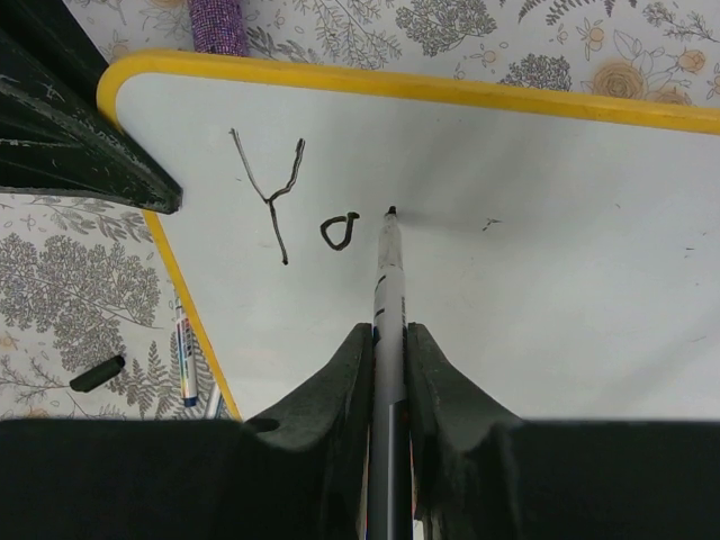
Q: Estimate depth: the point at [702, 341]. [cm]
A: about 20.1 cm
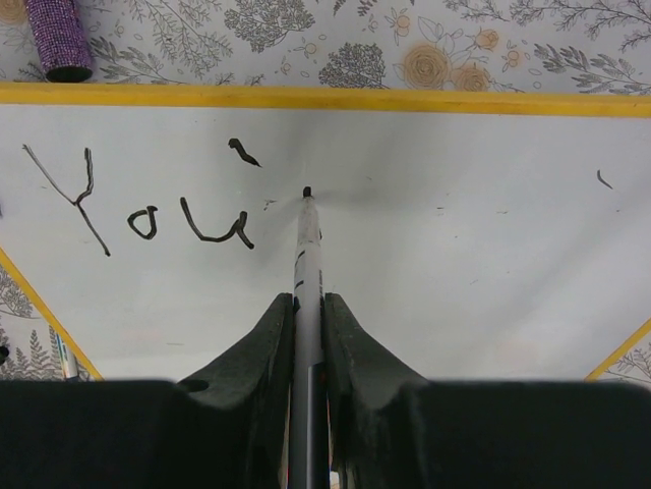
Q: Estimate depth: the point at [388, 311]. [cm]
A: about 24.1 cm
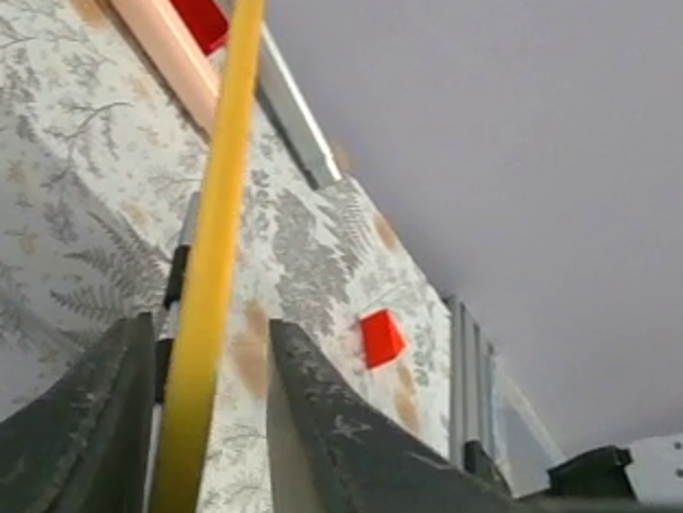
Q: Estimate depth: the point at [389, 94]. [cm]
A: about 91.7 cm
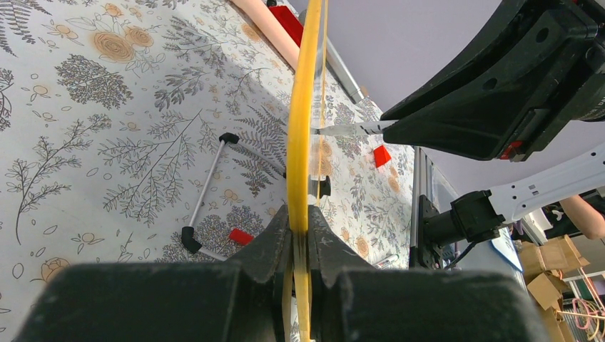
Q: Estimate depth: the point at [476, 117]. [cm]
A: about 20.7 cm
